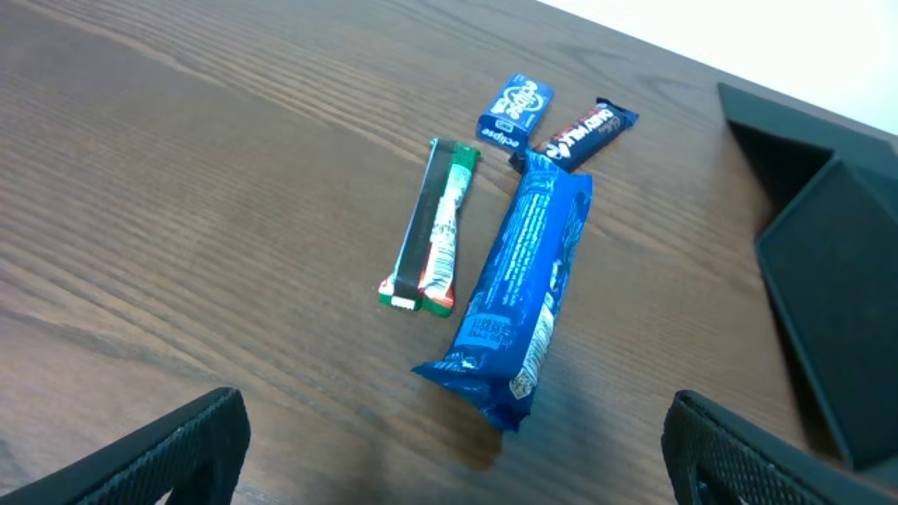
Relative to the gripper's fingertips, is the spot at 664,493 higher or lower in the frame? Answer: Lower
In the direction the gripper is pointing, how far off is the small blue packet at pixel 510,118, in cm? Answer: 28 cm
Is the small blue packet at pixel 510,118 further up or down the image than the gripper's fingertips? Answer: Up
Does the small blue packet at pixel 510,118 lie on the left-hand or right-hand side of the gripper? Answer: Right
